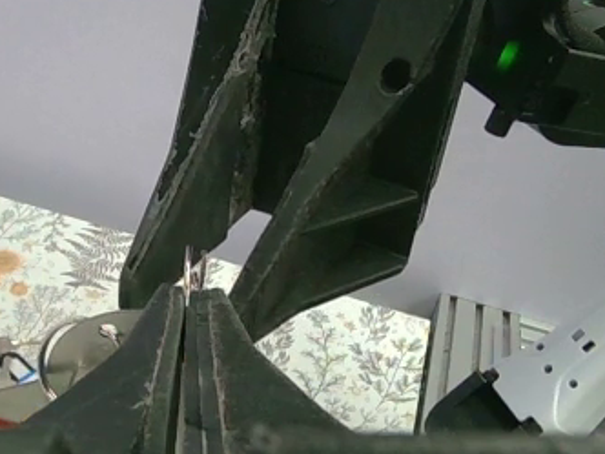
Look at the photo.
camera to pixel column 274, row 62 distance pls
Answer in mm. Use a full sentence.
The camera sees pixel column 274, row 62 at a depth of 213 mm.
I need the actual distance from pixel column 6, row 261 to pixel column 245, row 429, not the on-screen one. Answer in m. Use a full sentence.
distance from pixel column 6, row 261 to pixel column 245, row 429 is roughly 0.777 m
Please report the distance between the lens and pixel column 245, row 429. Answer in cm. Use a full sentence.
Relative to the camera, pixel column 245, row 429 sits at a depth of 7.7 cm.
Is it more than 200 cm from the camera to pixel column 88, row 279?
No.
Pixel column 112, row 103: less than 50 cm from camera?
No.
